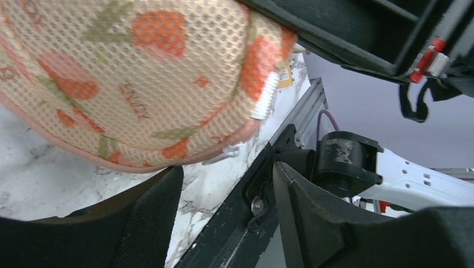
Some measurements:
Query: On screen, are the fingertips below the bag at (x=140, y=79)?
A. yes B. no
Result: A
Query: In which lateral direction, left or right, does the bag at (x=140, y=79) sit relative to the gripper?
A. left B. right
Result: A
